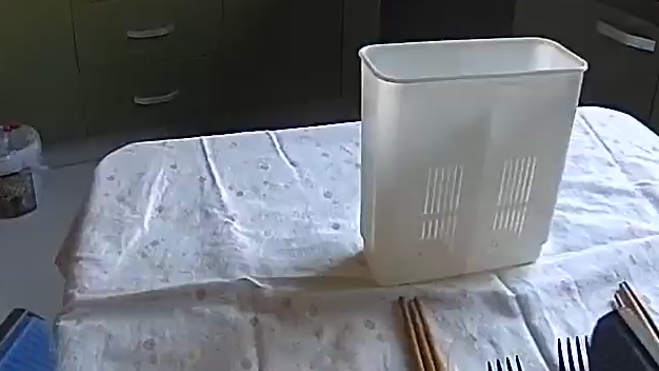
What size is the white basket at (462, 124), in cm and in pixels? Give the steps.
Physical size ≈ 16.5 cm
Edges: (471, 40), (475, 270)
Apparent size = √((475 - 471)² + (270 - 40)²) = 230 px
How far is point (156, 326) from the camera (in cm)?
41.3
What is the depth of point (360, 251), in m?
0.484
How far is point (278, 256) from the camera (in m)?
0.482
